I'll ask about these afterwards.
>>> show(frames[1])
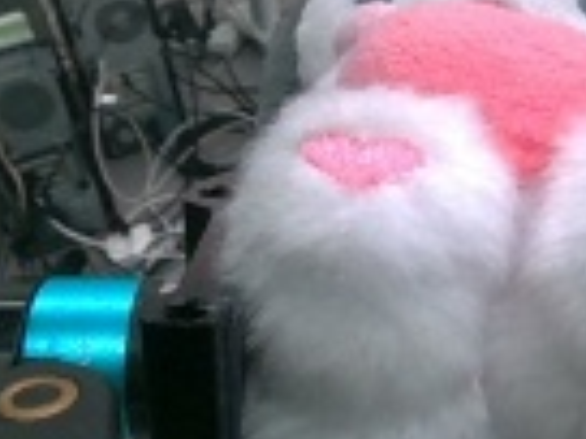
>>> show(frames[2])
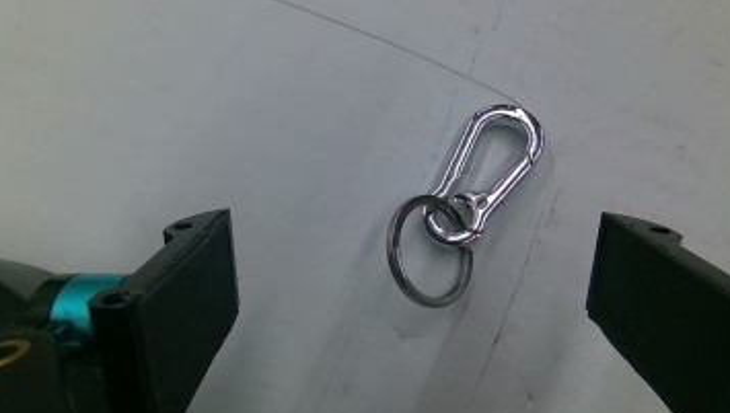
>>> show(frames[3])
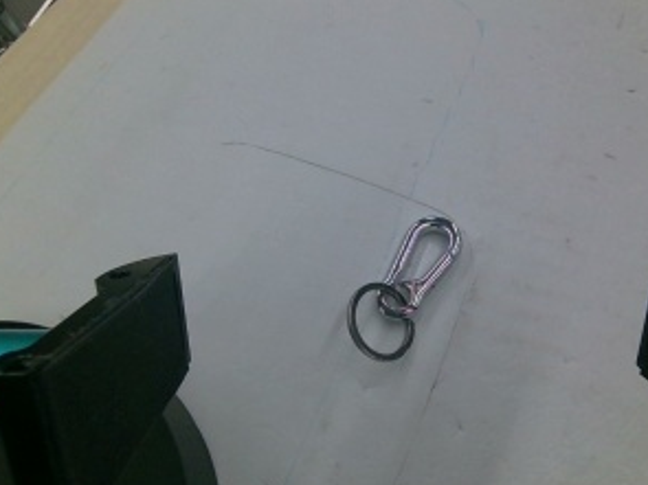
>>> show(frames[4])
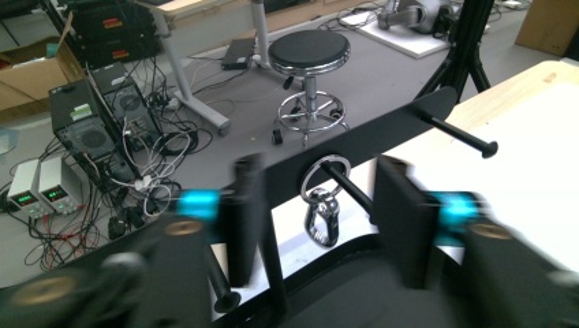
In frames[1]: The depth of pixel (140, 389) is 82 mm.
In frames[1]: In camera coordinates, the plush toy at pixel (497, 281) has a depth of 72 mm.
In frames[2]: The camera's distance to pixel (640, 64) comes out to 143 mm.
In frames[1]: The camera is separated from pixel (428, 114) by 78 mm.
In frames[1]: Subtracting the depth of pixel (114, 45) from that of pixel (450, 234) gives -1520 mm.
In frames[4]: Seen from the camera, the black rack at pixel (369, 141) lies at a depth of 153 mm.
